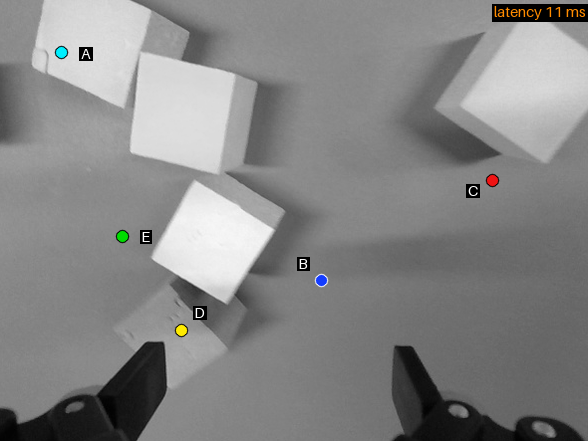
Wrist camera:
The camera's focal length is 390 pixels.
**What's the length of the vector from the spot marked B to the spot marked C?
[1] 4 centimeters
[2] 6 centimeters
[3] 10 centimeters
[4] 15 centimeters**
4

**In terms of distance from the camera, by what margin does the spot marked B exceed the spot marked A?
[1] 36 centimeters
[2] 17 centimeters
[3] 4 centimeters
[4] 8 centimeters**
4

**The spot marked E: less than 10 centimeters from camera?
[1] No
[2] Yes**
1

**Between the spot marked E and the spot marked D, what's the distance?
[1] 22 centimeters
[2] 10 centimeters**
2

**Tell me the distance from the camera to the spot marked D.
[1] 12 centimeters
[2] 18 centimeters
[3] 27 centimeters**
3

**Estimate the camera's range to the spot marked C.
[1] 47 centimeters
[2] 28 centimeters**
2

